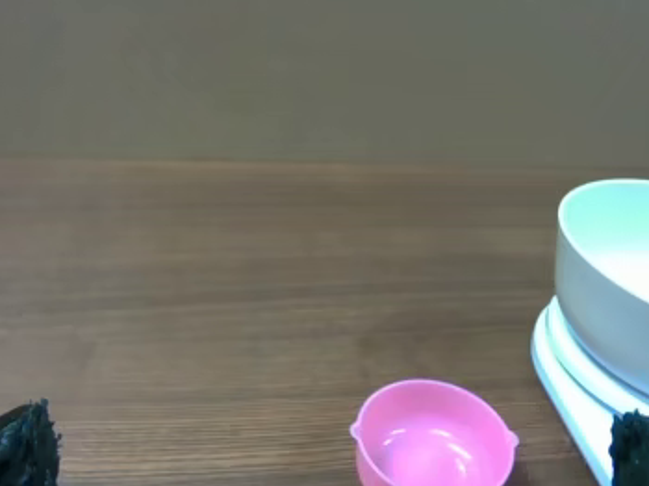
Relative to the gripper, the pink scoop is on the right.
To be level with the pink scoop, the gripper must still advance 15.9 cm.
